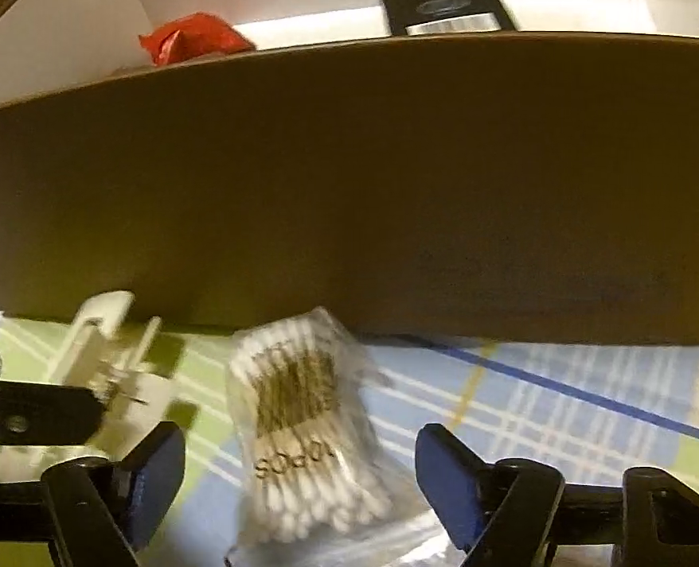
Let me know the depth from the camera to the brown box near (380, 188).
Close to 6.0 inches.
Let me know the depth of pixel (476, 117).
Close to 5.1 inches.
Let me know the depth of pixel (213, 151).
Close to 5.9 inches.
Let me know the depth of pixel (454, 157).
Close to 5.5 inches.
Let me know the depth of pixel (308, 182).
Close to 6.1 inches.
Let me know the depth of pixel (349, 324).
Close to 8.3 inches.
